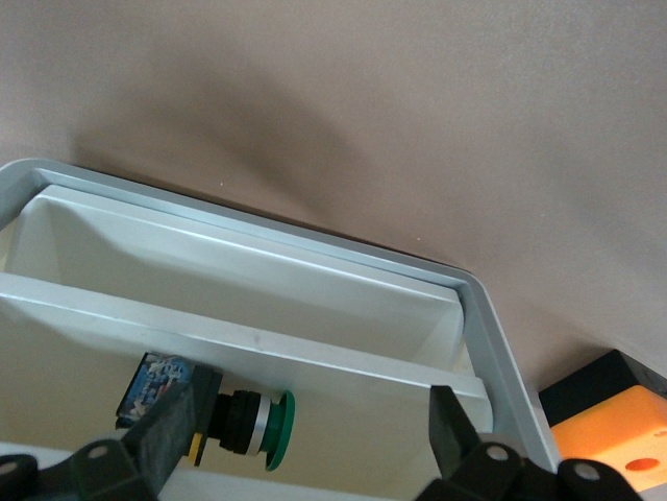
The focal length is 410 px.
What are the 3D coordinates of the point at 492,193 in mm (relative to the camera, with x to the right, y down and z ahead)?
(90, -35, 233)

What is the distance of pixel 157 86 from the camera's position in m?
0.205

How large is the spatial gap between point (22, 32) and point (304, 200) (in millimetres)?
159

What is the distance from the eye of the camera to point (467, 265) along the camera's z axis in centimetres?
26.7

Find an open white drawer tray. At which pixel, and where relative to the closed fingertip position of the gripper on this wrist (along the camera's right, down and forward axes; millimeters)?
[355,407], offset (21, 19, 50)

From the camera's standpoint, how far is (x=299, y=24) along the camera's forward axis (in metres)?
0.185

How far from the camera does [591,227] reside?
24.3 centimetres

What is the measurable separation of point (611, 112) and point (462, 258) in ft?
0.367

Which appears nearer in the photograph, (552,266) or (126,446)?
(126,446)

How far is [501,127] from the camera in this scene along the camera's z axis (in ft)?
0.686

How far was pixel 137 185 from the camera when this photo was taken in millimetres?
231

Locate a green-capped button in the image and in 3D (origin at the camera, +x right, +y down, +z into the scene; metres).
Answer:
[254, 424], at (-0.039, 0.080, 0.190)

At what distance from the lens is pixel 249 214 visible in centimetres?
24.2

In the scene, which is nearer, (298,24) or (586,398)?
(298,24)

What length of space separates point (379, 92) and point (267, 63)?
5.7 cm

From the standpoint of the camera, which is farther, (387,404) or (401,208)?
(401,208)

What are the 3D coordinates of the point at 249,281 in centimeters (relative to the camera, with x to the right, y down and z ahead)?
(-5.5, 1.7, 25.4)

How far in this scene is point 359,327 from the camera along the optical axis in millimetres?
279

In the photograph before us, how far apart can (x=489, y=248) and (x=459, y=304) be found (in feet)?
0.133
